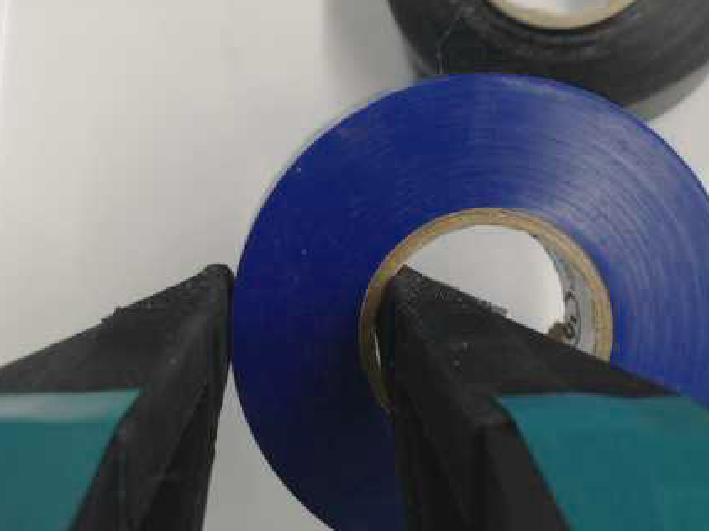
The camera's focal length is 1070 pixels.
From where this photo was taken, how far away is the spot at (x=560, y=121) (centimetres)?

13.8 cm.

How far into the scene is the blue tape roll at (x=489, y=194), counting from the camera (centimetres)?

Looks like 13.9 cm.

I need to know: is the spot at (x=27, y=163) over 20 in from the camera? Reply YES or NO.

NO

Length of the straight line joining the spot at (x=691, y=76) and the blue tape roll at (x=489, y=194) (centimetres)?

They're about 7.6 cm apart.

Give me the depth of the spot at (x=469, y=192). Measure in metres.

0.139 m from the camera.

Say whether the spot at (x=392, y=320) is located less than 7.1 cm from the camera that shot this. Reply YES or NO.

NO

